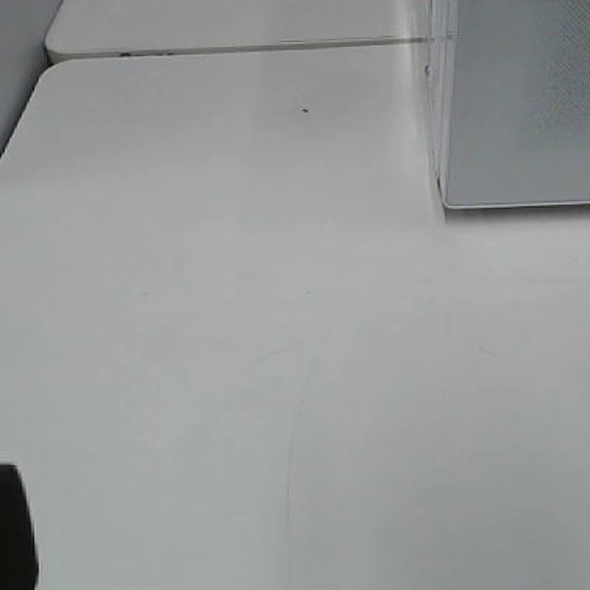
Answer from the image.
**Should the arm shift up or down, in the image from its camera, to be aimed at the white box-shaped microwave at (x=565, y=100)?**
up

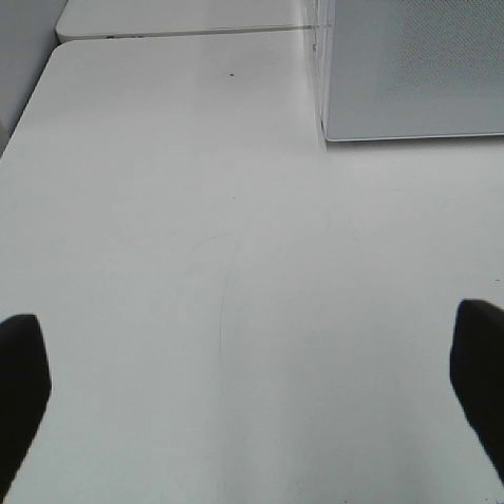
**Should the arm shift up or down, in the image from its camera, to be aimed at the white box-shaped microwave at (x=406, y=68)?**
up

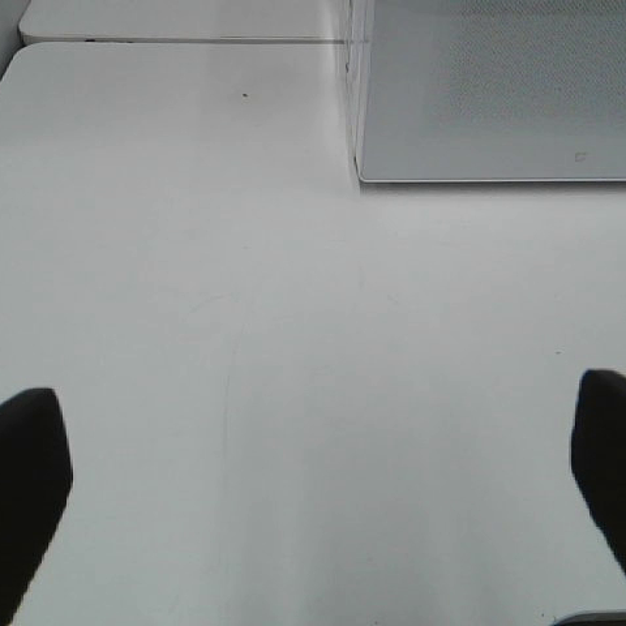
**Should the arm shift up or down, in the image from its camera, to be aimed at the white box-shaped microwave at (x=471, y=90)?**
up

